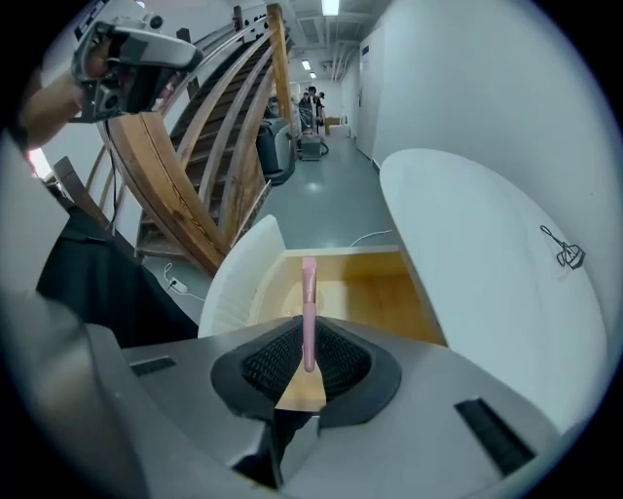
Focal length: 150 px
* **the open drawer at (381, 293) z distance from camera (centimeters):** 28.7
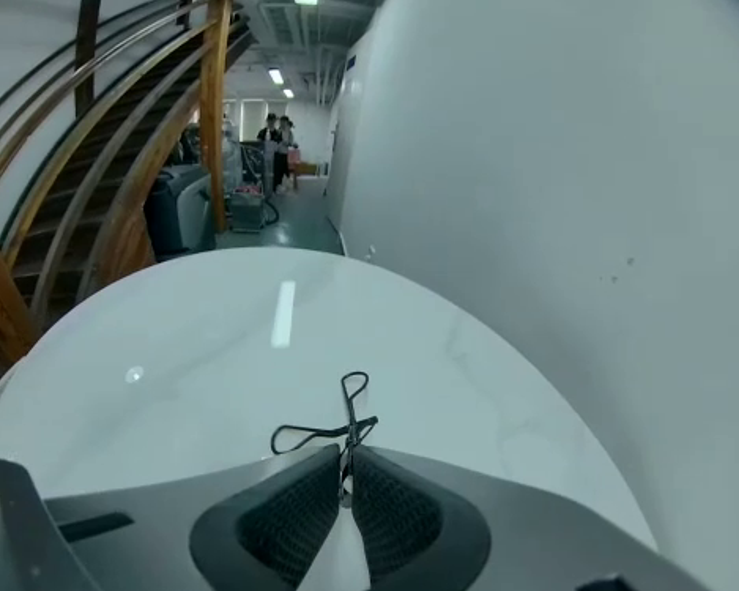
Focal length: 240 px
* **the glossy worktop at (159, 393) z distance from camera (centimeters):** 13.5
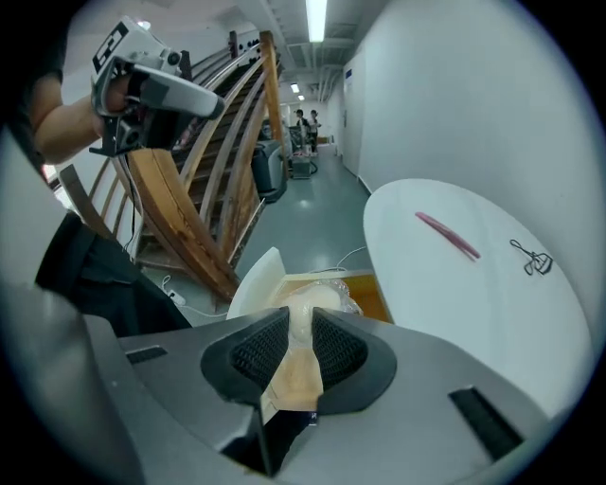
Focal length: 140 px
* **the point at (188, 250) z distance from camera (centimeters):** 48.8
